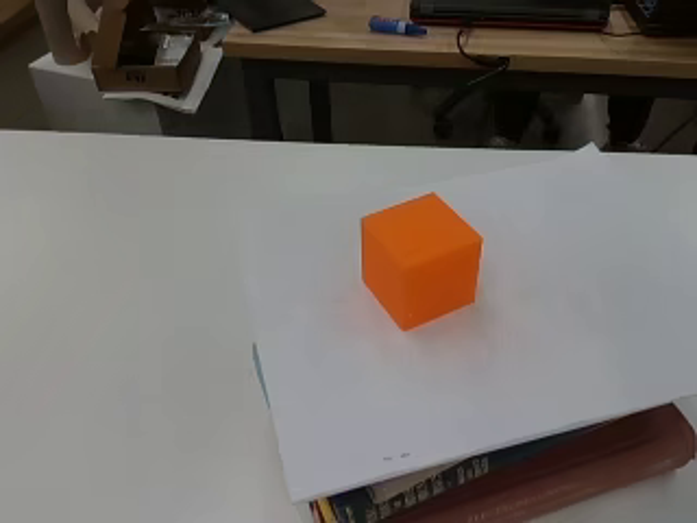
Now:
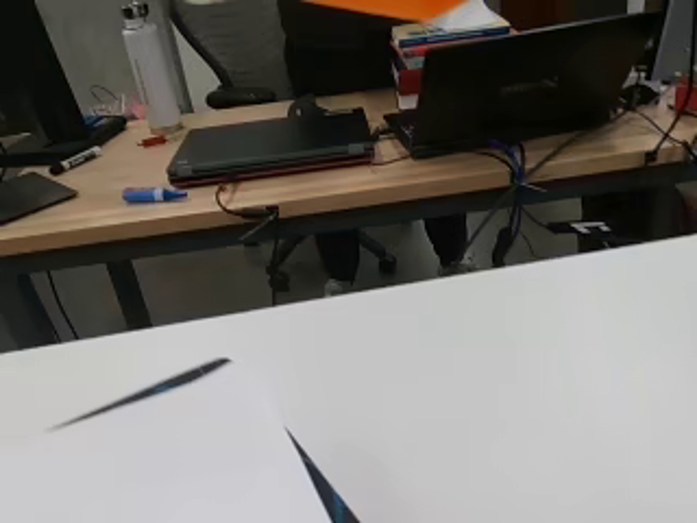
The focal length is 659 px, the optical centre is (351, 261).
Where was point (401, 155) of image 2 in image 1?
[632, 30]
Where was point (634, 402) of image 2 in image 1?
out of view
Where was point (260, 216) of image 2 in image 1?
[491, 65]
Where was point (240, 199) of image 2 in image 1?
[474, 45]
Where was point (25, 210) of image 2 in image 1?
[283, 20]
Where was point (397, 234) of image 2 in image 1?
[566, 104]
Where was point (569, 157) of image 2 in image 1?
out of view
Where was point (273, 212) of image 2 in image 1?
[503, 63]
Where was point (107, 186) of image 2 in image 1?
[349, 10]
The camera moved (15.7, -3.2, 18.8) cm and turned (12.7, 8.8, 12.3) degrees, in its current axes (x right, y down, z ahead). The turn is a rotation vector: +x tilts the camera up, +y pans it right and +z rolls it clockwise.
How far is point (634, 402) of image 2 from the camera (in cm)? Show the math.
Same point in image 1: out of view, so can't triangulate
Depth ≈ 44.6 cm
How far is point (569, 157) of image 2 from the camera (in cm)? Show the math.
Same point in image 1: out of view, so can't triangulate
Depth ≈ 108.1 cm
